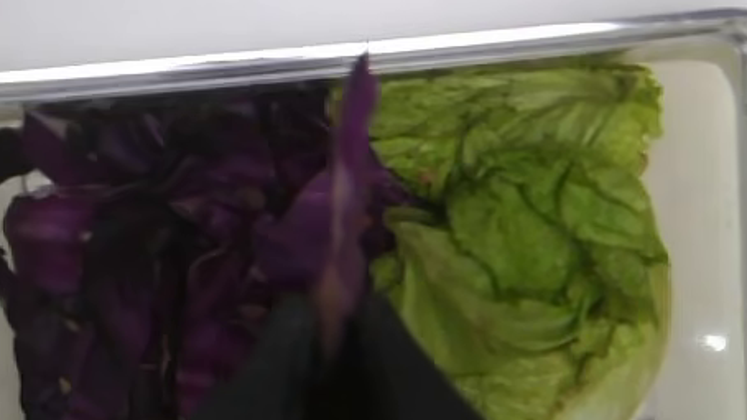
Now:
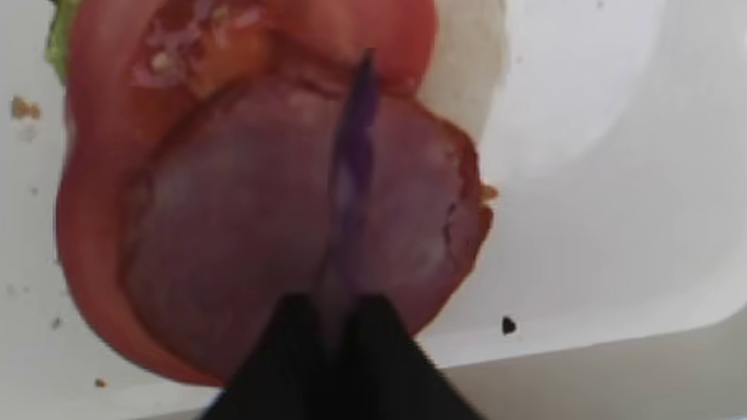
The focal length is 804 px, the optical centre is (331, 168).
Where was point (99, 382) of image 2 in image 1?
out of view
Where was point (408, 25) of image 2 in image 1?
out of view
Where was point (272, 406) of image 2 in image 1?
on the gripper
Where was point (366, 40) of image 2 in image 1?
out of view
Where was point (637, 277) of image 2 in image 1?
out of view
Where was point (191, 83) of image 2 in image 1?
out of view
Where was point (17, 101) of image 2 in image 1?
out of view
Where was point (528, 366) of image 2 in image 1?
out of view
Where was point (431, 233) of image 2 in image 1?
out of view
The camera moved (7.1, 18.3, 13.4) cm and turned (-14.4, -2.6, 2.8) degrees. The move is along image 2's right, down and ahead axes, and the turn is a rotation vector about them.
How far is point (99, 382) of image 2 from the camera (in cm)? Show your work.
In image 1: out of view, so can't triangulate
Depth ≈ 19.3 cm
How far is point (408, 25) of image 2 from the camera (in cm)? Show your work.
In image 1: out of view, so can't triangulate
Depth ≈ 14.0 cm
